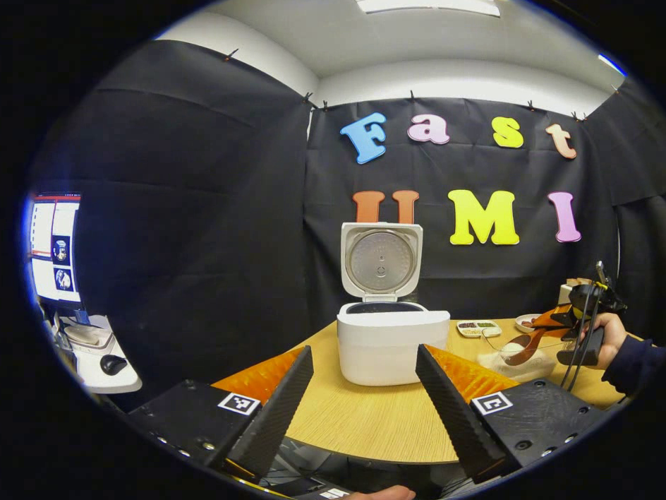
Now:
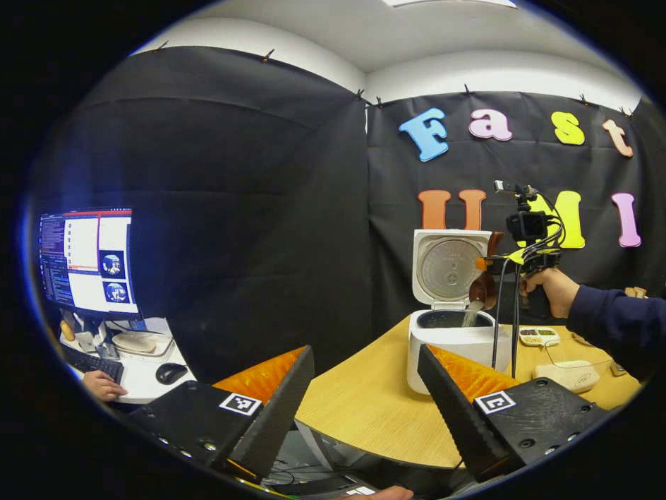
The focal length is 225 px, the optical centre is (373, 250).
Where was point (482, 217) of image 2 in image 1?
[415, 216]
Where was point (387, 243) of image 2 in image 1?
[322, 243]
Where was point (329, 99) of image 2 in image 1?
[278, 100]
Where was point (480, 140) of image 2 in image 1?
[417, 144]
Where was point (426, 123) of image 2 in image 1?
[367, 127]
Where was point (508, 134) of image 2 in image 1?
[445, 138]
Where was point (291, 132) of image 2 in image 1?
[236, 130]
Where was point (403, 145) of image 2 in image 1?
[342, 148]
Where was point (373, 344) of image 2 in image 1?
[309, 340]
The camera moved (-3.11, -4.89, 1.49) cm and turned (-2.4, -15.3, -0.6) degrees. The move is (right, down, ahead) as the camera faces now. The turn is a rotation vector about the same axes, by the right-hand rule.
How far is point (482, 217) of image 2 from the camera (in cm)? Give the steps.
In image 1: (415, 216)
Lens distortion: too large to triangulate
Estimated depth ≈ 95.7 cm
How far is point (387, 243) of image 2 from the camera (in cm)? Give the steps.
In image 1: (322, 243)
Lens distortion: small
Without the rotation = (322, 243) rotated by (2.4, 15.3, 0.6) degrees = (383, 234)
Shift in y = 234 - 243 = -9 px, too small to triangulate
Estimated depth ≈ 110.7 cm
